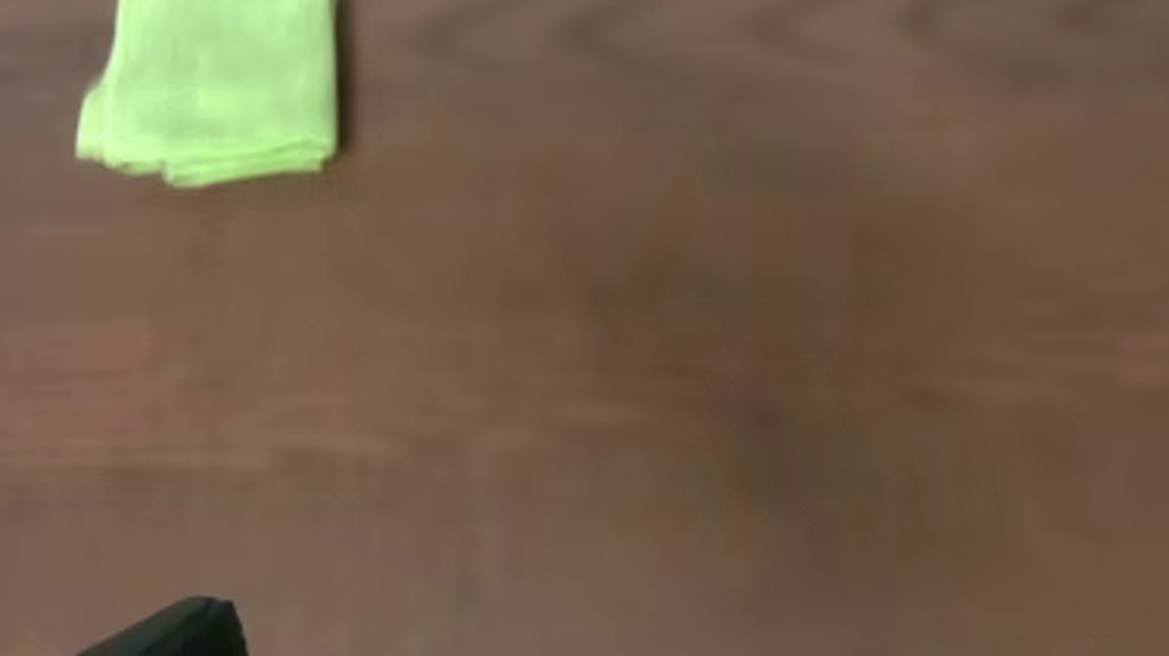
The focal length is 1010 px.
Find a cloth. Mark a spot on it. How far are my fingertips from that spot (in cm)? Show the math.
Where the fingertips would meet: at (695, 655), depth ≈ 9.5 cm
Cloth: at (209, 110), depth ≈ 52.6 cm
Forward = object depth - fingertip depth = 52.6 - 9.5 = 43.1 cm
Right of the fingertips ≈ -25.9 cm
Down from the fingertips ≈ -13.2 cm
Distance = √(forward² + right² + down²) = √(43.1² + (-25.9)² + (-13.2)²) = 52.0 cm
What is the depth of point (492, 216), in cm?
53.9
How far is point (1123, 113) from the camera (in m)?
0.60
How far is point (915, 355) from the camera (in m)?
0.52
